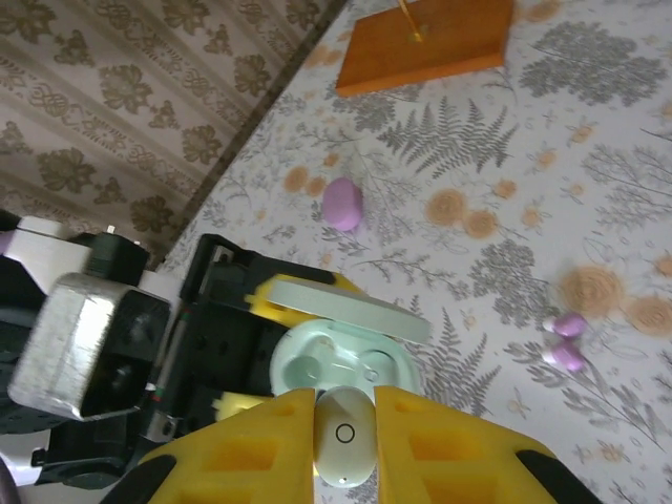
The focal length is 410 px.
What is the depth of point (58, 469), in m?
0.344
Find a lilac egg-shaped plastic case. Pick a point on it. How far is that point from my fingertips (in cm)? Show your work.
Where the fingertips would meet: at (344, 407), depth ≈ 9.3 cm
Lilac egg-shaped plastic case: at (343, 203), depth ≈ 44.2 cm
Ahead = object depth - fingertip depth = 44.2 - 9.3 = 34.9 cm
Right of the fingertips ≈ 0.4 cm
Down from the fingertips ≈ -8.8 cm
Total distance = sqrt(ahead^2 + right^2 + down^2) = sqrt(34.9^2 + 0.4^2 + (-8.8)^2) = 36.0 cm
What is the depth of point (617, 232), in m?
0.313
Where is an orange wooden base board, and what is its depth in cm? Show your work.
Pixel: (425, 43)
Opposite edges: (345, 54), (510, 21)
Apparent span = sqrt((510 - 345)^2 + (54 - 21)^2) = 168 px
Actual span ≈ 21.2 cm
Depth = focal length * actual span / apparent span = 410 * 21.2 / 168 = 51.7 cm
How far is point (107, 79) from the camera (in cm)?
55.1
